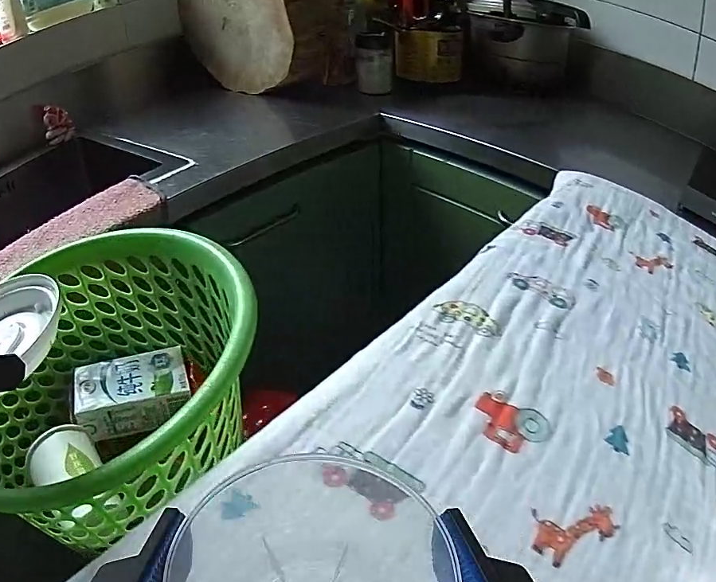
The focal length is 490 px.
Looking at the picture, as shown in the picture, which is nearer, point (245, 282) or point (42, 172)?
point (245, 282)

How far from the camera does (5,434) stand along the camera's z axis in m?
0.34

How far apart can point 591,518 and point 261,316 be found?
0.56 meters

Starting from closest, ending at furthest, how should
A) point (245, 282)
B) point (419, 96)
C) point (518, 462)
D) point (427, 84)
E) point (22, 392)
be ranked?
point (518, 462) < point (245, 282) < point (22, 392) < point (419, 96) < point (427, 84)

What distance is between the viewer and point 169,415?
399mm

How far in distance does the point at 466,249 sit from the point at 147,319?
478 mm

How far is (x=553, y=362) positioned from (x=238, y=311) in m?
0.20

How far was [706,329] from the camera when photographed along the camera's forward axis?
0.32 meters

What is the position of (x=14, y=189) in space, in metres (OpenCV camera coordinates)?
(-0.582, -0.212, 0.694)

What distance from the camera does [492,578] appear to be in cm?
7.9

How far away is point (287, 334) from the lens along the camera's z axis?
759mm

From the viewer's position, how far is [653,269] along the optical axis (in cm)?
38.0

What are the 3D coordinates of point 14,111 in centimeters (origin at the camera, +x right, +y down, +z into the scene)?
(-60.8, -37.4, 70.5)

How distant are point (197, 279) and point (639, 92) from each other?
956 millimetres

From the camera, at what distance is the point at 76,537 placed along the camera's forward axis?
25.7cm

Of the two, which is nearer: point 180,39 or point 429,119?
point 429,119

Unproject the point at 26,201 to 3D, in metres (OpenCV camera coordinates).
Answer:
(-0.569, -0.190, 0.716)

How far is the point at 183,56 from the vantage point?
0.93 meters

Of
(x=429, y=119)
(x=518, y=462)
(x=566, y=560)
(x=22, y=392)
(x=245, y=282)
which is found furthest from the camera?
(x=429, y=119)

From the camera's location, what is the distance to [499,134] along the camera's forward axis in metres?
0.66

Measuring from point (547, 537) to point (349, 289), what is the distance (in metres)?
0.66

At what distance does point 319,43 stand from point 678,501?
0.72m

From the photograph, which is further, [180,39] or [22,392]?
[180,39]
